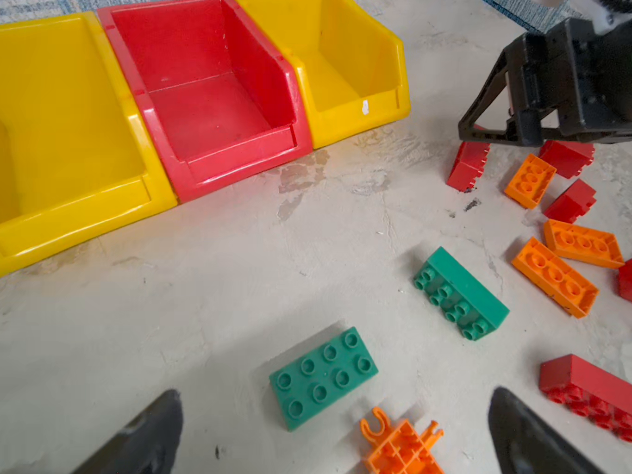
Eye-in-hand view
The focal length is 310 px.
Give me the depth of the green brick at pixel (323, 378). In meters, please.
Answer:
approximately 0.195 meters
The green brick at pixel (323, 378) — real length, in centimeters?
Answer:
approximately 6.3 centimeters
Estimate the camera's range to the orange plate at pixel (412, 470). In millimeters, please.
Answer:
approximately 175 millimeters
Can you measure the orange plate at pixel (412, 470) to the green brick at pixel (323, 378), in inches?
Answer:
approximately 2.7 inches
